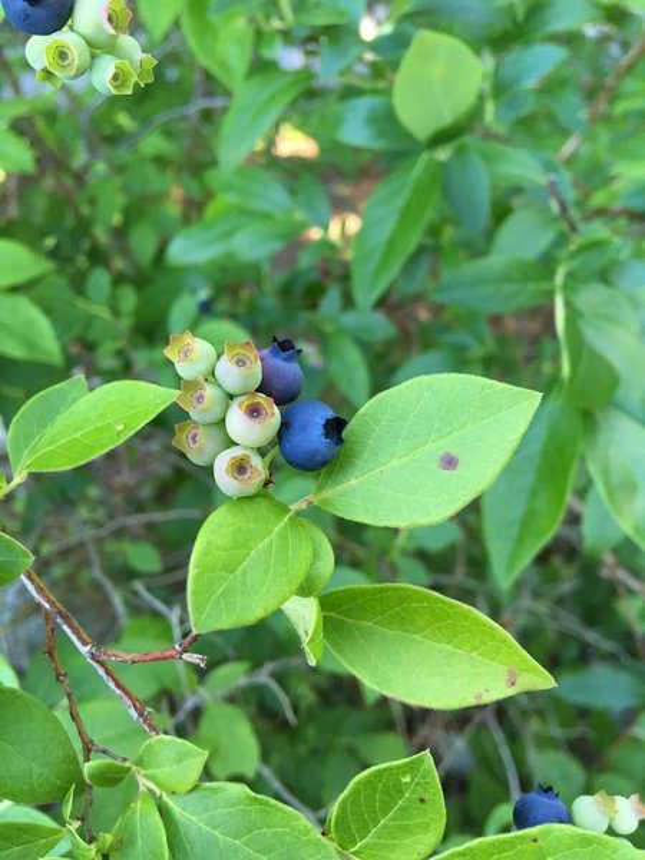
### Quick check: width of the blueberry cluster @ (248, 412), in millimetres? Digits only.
31

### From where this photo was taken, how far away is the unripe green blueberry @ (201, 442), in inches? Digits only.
8.7

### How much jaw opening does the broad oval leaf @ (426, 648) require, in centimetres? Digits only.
1.8

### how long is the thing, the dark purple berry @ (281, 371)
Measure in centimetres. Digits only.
1.1

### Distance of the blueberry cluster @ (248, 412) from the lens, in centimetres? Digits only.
21.5

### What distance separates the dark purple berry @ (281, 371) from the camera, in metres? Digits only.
0.224

